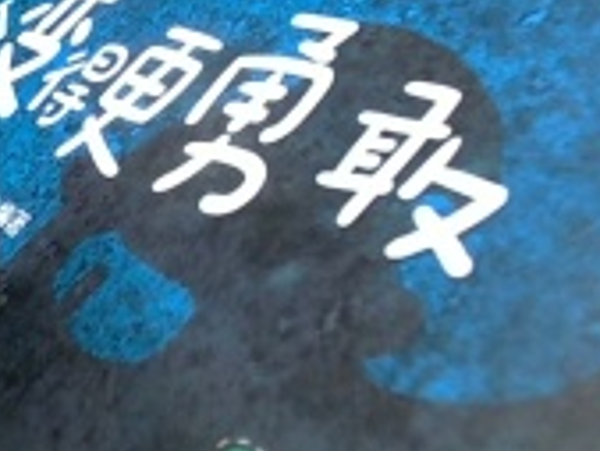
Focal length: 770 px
Input: How far away from the viewer does the spot at pixel (463,104) sit? Measure in inches. Just the number.
Output: 3.7
Input: What is the distance between the spot at pixel (509,420) and the spot at pixel (470,356), measured point to point? Measure in inches. Just the number.
Output: 0.3
Input: What is the depth value of the spot at pixel (65,403)? Measure in inches. Just the number.
Output: 3.3
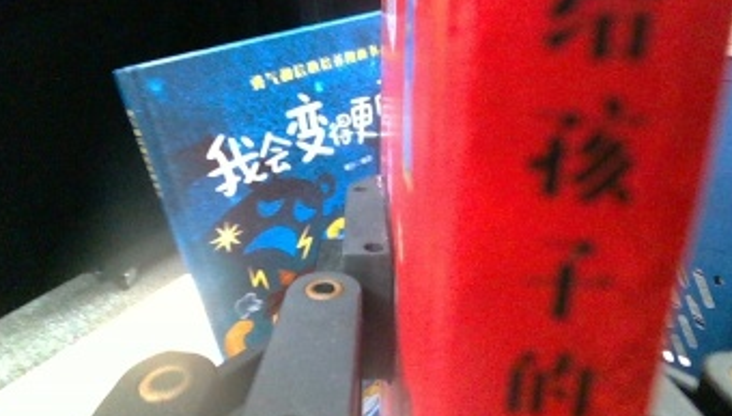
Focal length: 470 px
Input: How far away from the viewer does the spot at pixel (18,309) sit? Measure in inches. Just the number.
Output: 48.8
Input: What is the distance between the spot at pixel (201,251) and the spot at pixel (76,227), measured point to point? Measure in inches. Just the number.
Output: 44.3
Input: What is the depth value of the spot at pixel (76,227)? Measure in inches. Just the number.
Output: 46.6
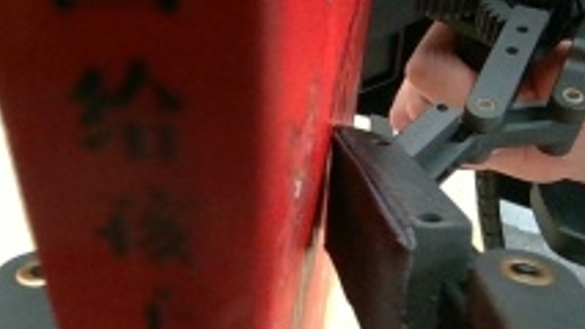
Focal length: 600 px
Input: How far away from the viewer does the spot at pixel (558,94) sit? Measure in inches. Just the number.
Output: 6.8
Input: What is the distance between the spot at pixel (352,182) and the spot at pixel (583,4), measured point to point? Measure in inches. Just the number.
Output: 5.7
Input: What is the depth value of the spot at pixel (416,327)? Measure in inches. Just the number.
Output: 3.0
